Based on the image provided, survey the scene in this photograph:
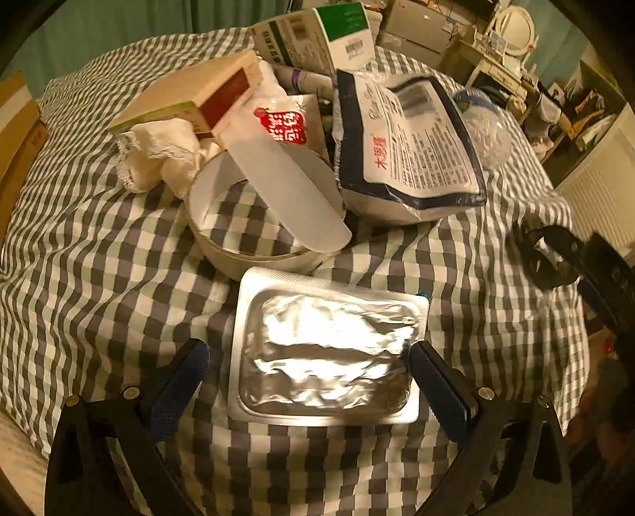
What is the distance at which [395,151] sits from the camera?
0.108m

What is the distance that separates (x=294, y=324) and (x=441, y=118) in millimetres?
145

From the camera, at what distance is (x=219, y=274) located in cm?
11.9

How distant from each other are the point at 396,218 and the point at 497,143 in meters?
0.169

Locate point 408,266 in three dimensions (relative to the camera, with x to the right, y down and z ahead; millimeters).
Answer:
(57, -3, 130)

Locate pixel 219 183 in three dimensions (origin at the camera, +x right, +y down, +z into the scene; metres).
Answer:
(-0.051, -0.051, 0.129)

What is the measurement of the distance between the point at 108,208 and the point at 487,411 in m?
0.221

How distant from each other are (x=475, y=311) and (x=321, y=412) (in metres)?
0.114

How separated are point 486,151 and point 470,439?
0.744ft

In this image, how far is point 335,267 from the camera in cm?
12.5

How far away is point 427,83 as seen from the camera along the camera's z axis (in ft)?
0.385

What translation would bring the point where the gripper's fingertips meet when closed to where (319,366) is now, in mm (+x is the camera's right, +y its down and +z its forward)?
(5, 7, -29)

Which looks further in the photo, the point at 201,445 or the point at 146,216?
the point at 146,216

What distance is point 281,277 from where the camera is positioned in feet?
0.349

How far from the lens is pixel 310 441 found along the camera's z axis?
0.094 metres

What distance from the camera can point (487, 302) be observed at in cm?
13.5

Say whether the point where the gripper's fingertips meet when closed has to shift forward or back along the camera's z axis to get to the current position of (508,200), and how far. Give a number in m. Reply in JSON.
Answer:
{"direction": "forward", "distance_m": 0.040}

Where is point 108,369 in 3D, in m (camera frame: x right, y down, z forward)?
(-0.104, 0.051, 0.088)

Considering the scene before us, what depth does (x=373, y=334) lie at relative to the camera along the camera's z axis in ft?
0.354

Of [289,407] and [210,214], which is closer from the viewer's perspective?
[289,407]

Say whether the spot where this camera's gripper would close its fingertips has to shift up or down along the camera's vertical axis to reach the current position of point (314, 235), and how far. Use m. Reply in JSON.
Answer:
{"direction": "up", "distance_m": 0.050}

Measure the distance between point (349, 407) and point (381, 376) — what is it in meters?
0.021

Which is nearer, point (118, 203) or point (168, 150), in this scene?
point (168, 150)

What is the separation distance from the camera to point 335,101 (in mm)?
119

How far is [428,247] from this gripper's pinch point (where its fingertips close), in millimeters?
89
